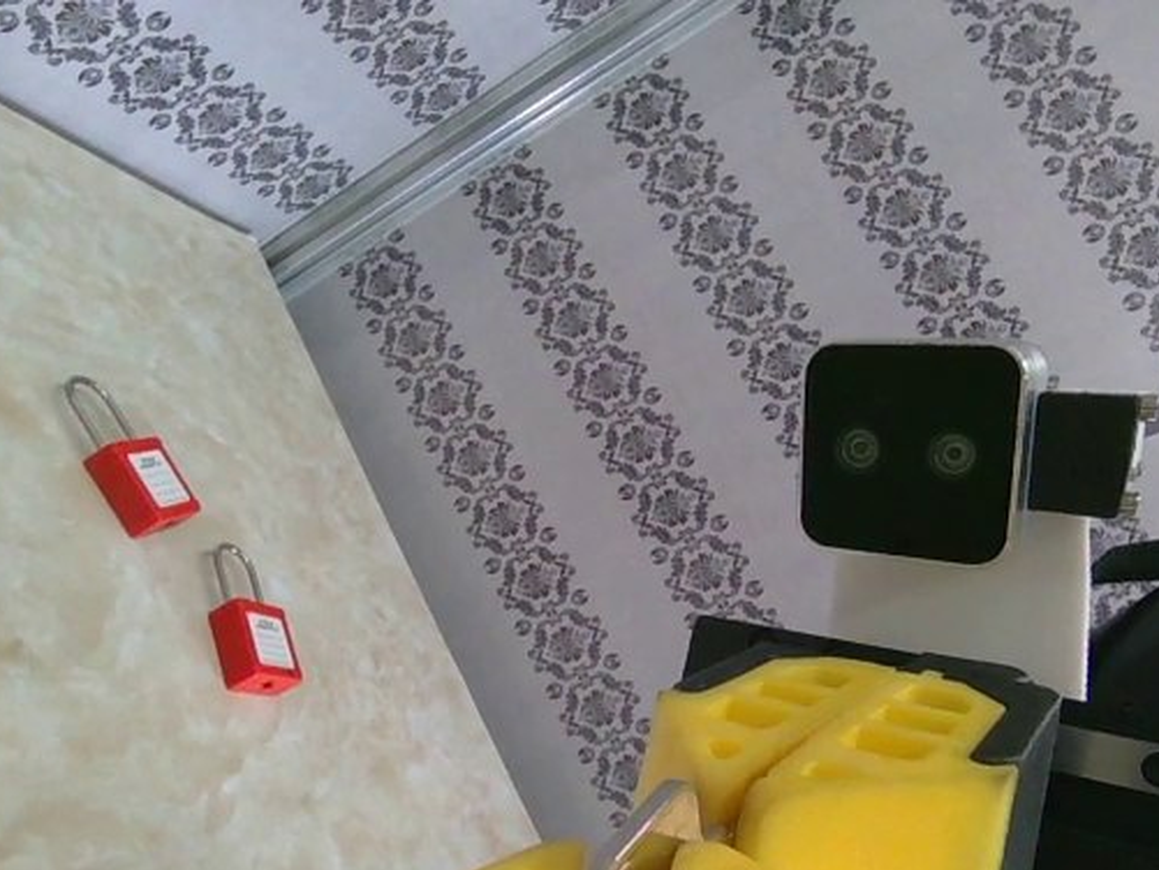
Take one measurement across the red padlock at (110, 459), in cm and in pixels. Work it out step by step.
Real size ≈ 3.1 cm
Opposite edges: (91, 472), (146, 438)
Apparent size = sqrt((146 - 91)^2 + (472 - 438)^2) = 65 px
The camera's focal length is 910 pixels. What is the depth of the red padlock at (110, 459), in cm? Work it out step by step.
Distance from the camera = focal length * real size / apparent size = 910 * 3.1 / 65 = 43.4 cm
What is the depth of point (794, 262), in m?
0.72
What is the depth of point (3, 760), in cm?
33.3
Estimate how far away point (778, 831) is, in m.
0.10
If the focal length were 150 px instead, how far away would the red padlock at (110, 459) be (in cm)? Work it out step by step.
Distance from the camera = focal length * real size / apparent size = 150 * 3.1 / 65 = 7.2 cm
